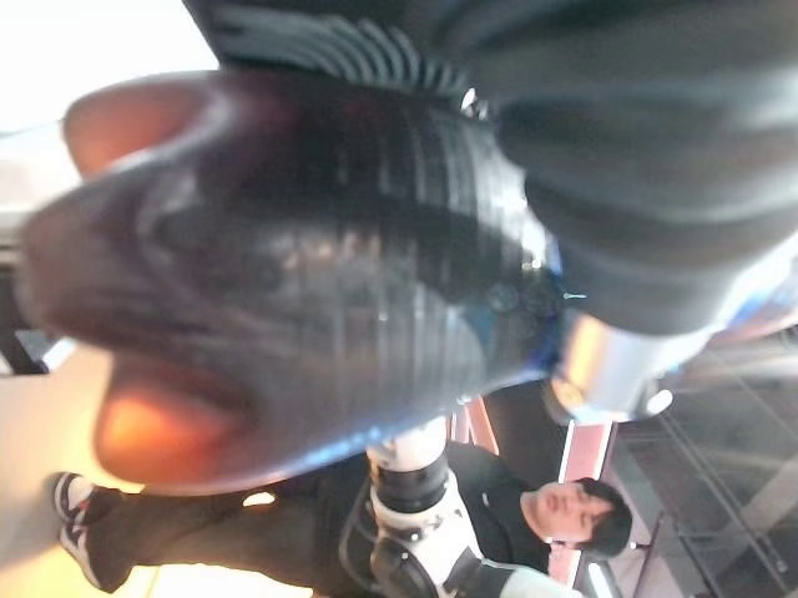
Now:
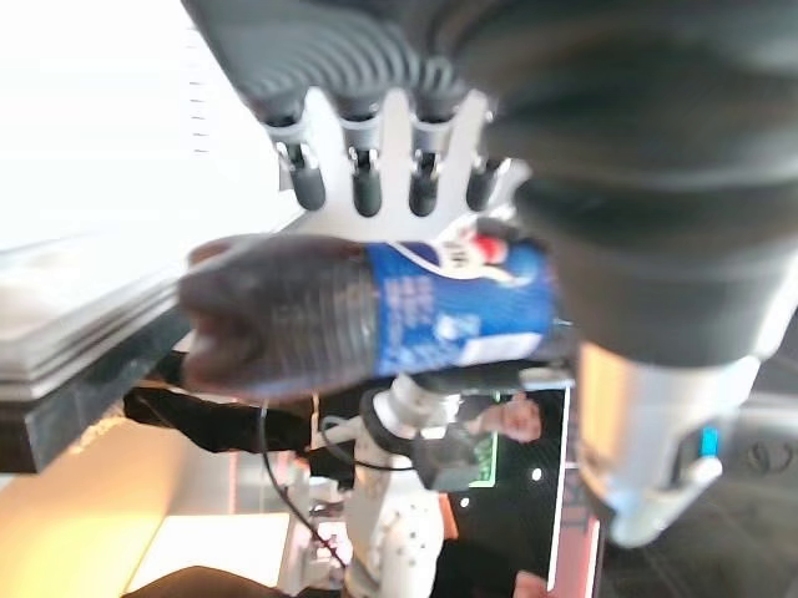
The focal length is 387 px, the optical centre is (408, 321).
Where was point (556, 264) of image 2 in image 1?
moved
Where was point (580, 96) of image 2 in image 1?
on the gripper
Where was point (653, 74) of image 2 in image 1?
on the gripper
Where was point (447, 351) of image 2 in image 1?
moved
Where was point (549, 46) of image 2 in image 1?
on the gripper
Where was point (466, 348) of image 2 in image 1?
moved
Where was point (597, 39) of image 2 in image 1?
on the gripper
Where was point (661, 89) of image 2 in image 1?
on the gripper
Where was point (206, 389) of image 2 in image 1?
moved
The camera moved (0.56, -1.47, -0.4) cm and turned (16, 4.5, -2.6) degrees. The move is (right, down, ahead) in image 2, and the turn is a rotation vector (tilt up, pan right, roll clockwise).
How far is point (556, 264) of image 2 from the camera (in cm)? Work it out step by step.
Match in image 1: it moved, so can't triangulate
Depth ~ 8.2 cm
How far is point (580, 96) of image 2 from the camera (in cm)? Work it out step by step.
Match in image 1: it moves with the camera, so can't triangulate
Depth ~ 5.4 cm
